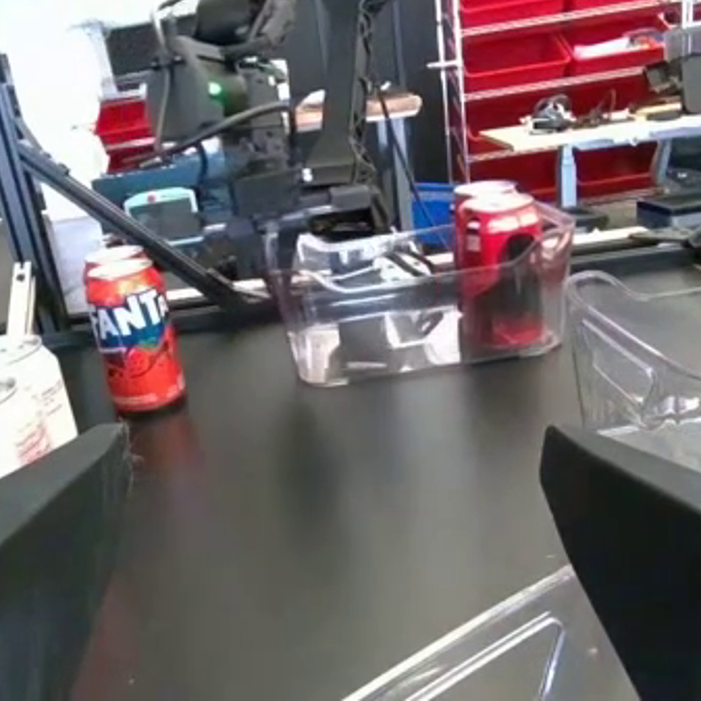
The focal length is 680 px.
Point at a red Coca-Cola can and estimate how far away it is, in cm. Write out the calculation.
Location: (496, 219)
Endpoints: (499, 196), (502, 350)
Apparent size = sqrt((502 - 499)**2 + (350 - 196)**2) = 154 px
Real size ~ 12.6 cm
Distance from the camera = focal length * real size / apparent size = 680 * 12.6 / 154 = 55.6 cm
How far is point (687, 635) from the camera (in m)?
0.075
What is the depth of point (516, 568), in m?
0.334
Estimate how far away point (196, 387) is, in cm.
61.3
